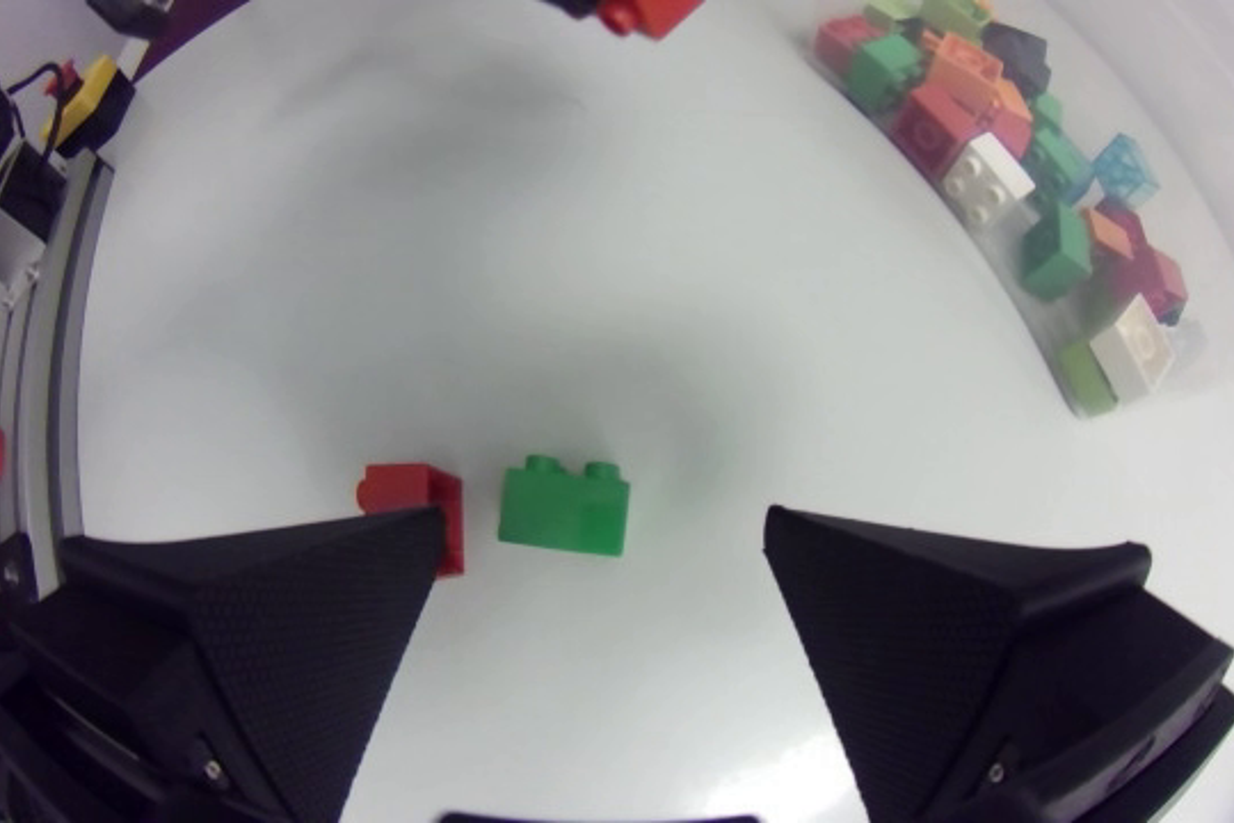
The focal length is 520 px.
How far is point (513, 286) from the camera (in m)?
0.18
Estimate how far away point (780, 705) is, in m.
0.14
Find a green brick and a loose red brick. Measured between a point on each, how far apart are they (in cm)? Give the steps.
Green brick: at (565, 504), depth ≈ 12.6 cm
Loose red brick: at (410, 490), depth ≈ 12.8 cm
Difference in the image plane ≈ 4.2 cm
Depth difference = 12.8 - 12.6 = 0.2 cm
Straight-line distance = √(difference in the image plane² + depth difference²) = √(4.2² + 0.2²) = 4.2 cm
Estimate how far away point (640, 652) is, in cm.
14.2
